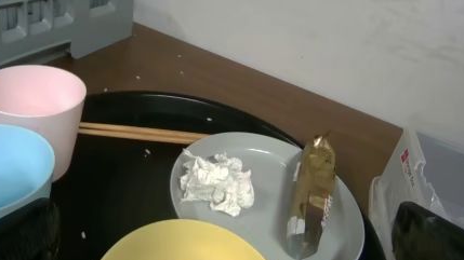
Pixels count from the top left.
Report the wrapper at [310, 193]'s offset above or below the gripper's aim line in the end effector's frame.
144 mm down.
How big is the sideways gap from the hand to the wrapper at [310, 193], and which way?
77 mm to the right.
